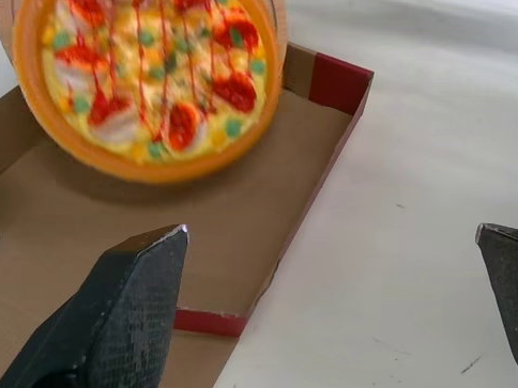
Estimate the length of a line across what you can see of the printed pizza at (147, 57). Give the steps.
Actual size ≈ 13.2 cm
Edge pixels: (43, 57), (263, 57)
Size in pixels = 263 - 43 = 220 px
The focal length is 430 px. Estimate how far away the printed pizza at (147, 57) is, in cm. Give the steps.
Distance = focal length · actual size / size in pixels = 430 · 13.2 / 220 = 25.8 cm
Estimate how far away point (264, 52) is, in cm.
28.4
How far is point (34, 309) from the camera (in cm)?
23.4
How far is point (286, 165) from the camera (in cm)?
31.0
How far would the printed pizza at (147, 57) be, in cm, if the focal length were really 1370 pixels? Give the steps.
Distance = focal length · actual size / size in pixels = 1370 · 13.2 / 220 = 82.2 cm
